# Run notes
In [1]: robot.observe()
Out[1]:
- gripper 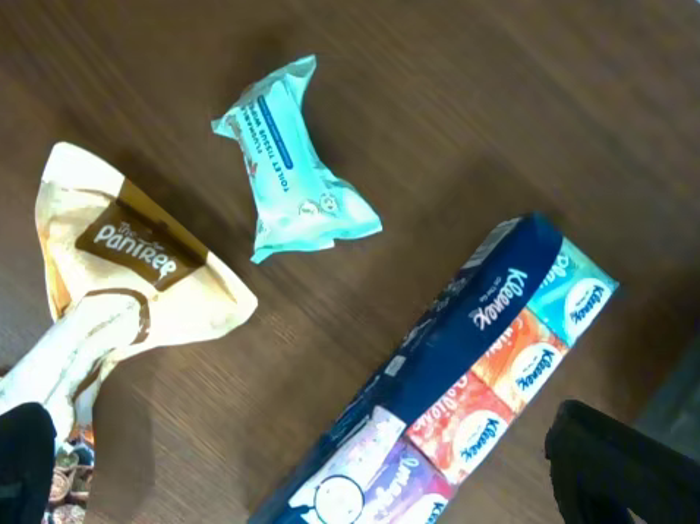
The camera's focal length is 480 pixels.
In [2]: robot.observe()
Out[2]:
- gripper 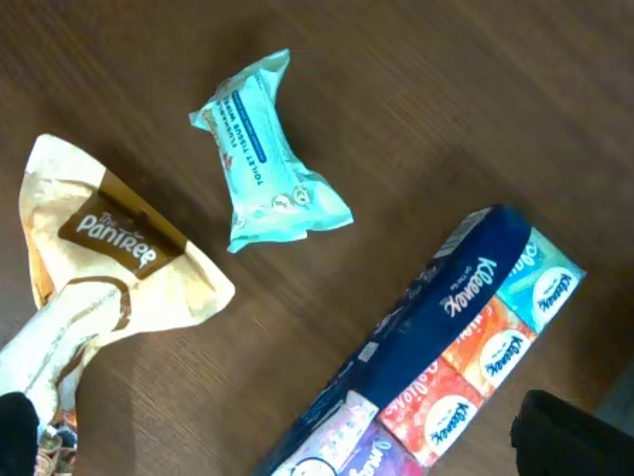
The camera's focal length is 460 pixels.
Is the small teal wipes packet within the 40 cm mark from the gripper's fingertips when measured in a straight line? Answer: Yes
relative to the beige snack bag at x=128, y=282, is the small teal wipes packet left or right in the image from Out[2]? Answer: Right
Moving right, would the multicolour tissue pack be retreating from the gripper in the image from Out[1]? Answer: Yes
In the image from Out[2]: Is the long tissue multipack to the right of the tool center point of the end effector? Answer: Yes
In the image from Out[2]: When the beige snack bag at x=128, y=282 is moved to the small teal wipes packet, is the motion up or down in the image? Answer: Up
